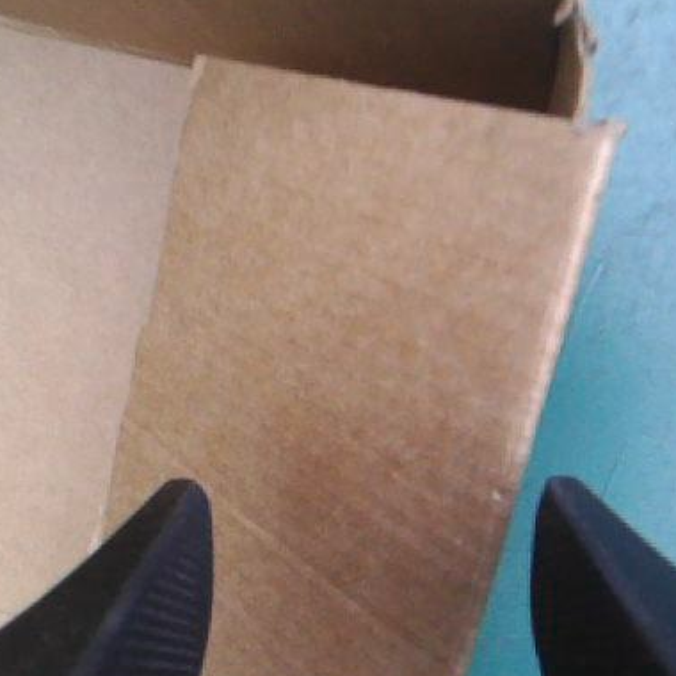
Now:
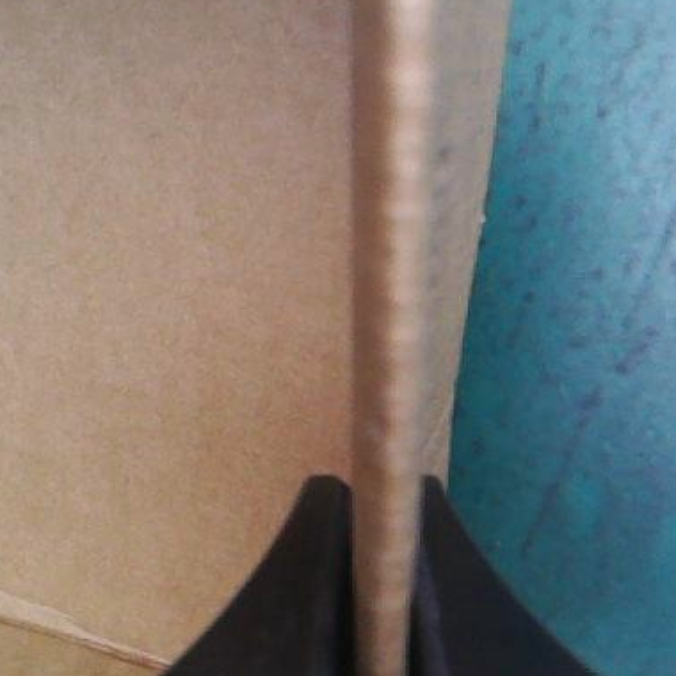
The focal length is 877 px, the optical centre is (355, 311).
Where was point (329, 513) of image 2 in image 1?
on the gripper
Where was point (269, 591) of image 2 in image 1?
on the gripper
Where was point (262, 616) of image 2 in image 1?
on the gripper
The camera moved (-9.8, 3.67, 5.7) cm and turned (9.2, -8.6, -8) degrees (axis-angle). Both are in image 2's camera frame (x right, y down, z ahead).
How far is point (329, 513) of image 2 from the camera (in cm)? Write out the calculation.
Match in image 1: it moves with the camera, so can't triangulate
Depth ~ 10.5 cm
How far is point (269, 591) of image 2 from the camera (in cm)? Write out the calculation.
Match in image 1: it moves with the camera, so can't triangulate
Depth ~ 8.9 cm
